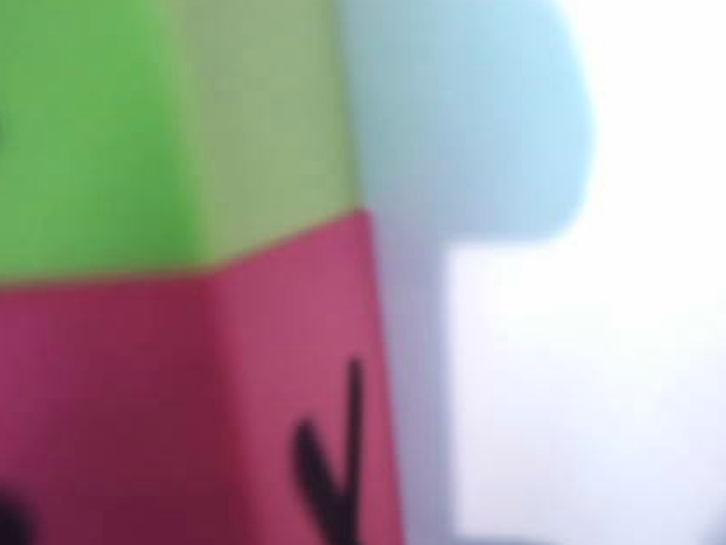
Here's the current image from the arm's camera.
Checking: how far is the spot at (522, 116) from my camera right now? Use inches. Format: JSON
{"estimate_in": 3.6}
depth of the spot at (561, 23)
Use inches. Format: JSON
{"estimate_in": 3.5}
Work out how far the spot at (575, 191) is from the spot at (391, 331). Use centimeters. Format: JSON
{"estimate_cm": 2.8}
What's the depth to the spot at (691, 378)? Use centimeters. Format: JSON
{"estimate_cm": 9.2}
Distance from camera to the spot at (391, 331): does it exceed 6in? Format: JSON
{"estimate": false}
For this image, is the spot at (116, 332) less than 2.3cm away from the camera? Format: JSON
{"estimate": false}
